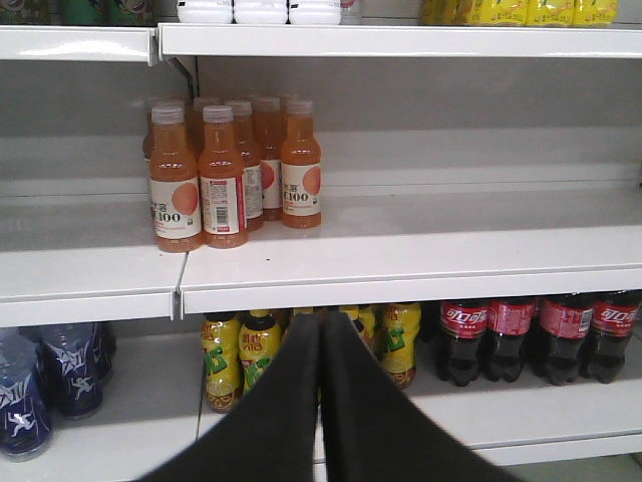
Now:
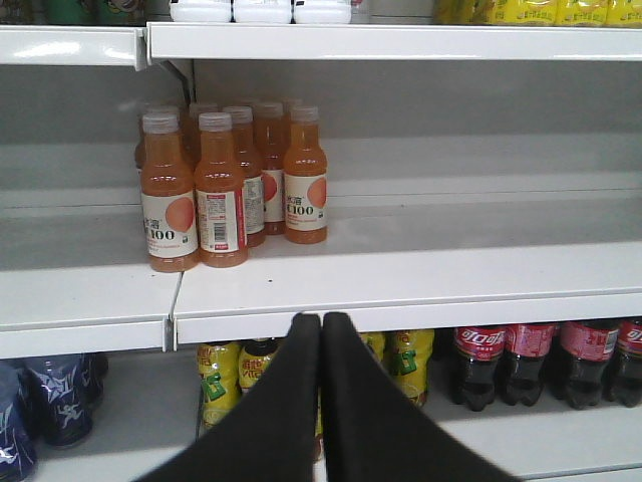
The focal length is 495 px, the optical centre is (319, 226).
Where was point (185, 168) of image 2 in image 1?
[189, 156]
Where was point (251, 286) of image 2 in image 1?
[250, 264]
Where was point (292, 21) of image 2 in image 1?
[288, 22]
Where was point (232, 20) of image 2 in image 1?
[233, 21]
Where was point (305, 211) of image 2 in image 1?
[300, 197]
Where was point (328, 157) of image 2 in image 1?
[322, 148]
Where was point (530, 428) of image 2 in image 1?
[510, 401]
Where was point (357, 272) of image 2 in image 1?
[348, 253]
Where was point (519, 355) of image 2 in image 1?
[500, 334]
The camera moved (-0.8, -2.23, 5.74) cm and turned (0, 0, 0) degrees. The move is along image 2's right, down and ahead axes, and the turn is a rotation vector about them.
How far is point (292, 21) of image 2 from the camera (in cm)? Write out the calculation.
Match in image 1: (288, 22)
Lens distortion: small
With the camera's turn undone = (288, 22) rotated by (0, 0, 0) degrees = (288, 22)
Parallax in x = 288 − 292 = -4 px, too small to triangulate
Depth ≈ 54.7 cm
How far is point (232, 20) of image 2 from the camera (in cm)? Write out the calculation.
Match in image 1: (233, 21)
Lens distortion: small
With the camera's turn undone = (233, 21) rotated by (0, 0, 0) degrees = (233, 21)
Parallax in x = 233 − 232 = 1 px, too small to triangulate
Depth ≈ 54.1 cm
